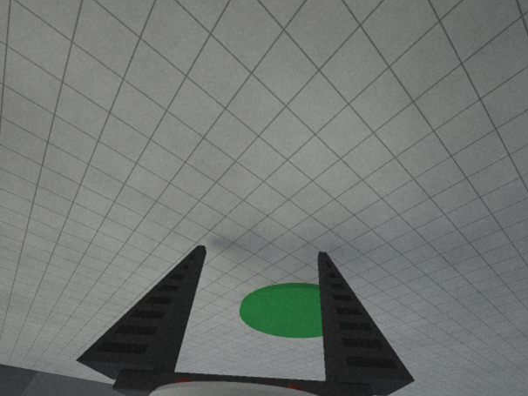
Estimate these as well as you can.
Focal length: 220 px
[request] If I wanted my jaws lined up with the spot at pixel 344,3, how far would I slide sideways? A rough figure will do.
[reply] 3cm right, more or less.
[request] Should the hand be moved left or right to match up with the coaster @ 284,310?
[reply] right
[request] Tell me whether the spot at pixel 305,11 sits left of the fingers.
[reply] No.
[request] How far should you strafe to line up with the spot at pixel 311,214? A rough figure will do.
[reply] About 3cm right.
